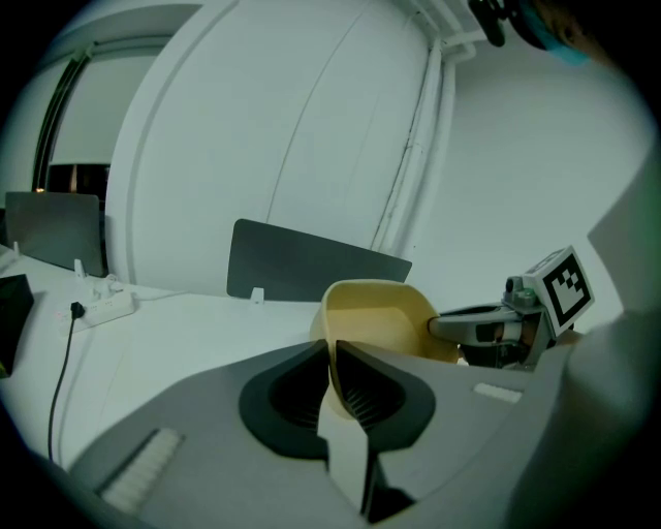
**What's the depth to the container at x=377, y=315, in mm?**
189 mm

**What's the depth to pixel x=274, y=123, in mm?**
379 mm

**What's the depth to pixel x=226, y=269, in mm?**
479 mm

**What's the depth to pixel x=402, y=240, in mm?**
831 mm

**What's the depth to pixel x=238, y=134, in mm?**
347 mm

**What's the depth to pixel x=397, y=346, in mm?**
170 mm

